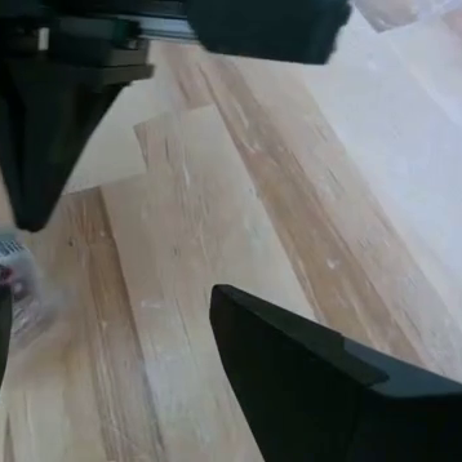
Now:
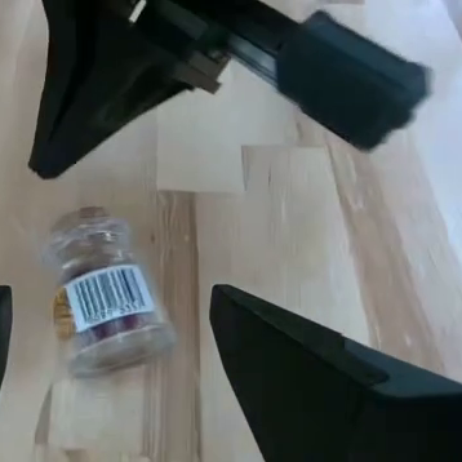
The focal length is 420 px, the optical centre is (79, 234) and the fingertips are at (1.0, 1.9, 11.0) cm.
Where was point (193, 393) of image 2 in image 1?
[141, 383]
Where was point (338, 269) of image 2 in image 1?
[252, 218]
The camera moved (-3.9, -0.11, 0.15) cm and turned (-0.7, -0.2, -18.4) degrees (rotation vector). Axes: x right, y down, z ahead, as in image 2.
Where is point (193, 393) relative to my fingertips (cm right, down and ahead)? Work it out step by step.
In image 1: (141, 383)
Lens distortion: small
With the camera's turn undone = (141, 383) rotated by (0.7, 0.2, 18.4) degrees = (93, 389)
Disparity in x = 93 - 193 = -100 px
Pixels from centre = 93 - 79 = 14 px
Depth = (focal length * move right - pixels from centre * move ahead) / disparity = (420 * (-3.9) - 14 * 0.15) / (-100) = (-1638 - 2.1) / (-100) = -1640.1 / (-100) = 16.4 cm
Right of the camera = (x - centre x) * depth / focal length = (193 - 79) * 16.4 / 420 = 4.5 cm
Down from the camera = (y - centre y) * depth / focal length = (393 - 234) * 16.4 / 420 = 6.2 cm
Offset = (right, down, depth) - fingertips = (4.5, 6.2, 16.4) - (1.0, 1.9, 11.0) = (3.5, 4.3, 5.4) cm
Between the fingers? no
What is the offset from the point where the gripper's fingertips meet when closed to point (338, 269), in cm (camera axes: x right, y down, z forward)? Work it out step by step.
In image 1: (252, 218)
Lens distortion: small
With the camera's turn undone = (252, 218) rotated by (0.7, 0.2, 18.4) degrees = (251, 269)
Disparity in x = 251 - 338 = -87 px
Pixels from centre = 251 - 79 = 172 px
Depth = (focal length * move right - pixels from centre * move ahead) / disparity = (420 * (-3.9) - 172 * 0.15) / (-87) = (-1638 - 25.8) / (-87) = -1663.8 / (-87) = 19.1 cm
Right of the camera ≈ 11.9 cm
Down from the camera ≈ 1.6 cm
Offset = (right, down, depth) - fingertips = (11.9, 1.6, 19.1) - (1.0, 1.9, 11.0) = (10.9, -0.3, 8.1) cm
Between the fingers? no
